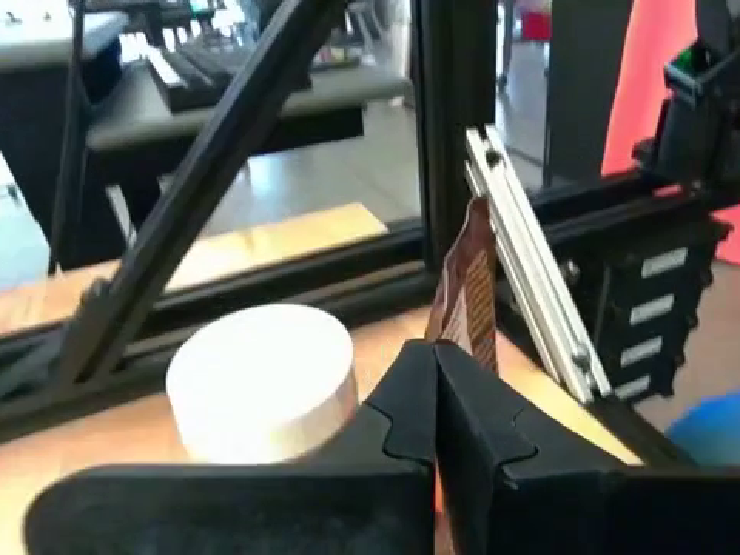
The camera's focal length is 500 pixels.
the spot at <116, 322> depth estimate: 24.9cm
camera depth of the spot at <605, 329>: 36.8cm
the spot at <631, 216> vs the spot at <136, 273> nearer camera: The spot at <136, 273>
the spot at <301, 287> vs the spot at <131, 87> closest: The spot at <301, 287>
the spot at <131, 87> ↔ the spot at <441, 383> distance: 72.1cm
